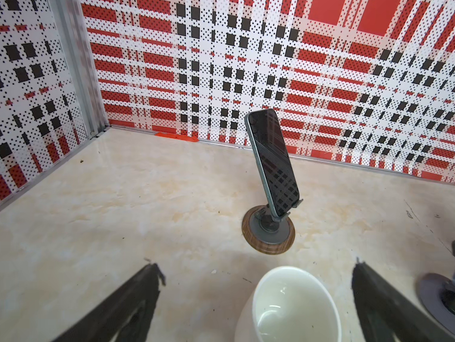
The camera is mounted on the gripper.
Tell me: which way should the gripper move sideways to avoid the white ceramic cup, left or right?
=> left
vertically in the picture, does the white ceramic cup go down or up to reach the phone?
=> up
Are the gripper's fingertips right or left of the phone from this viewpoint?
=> left
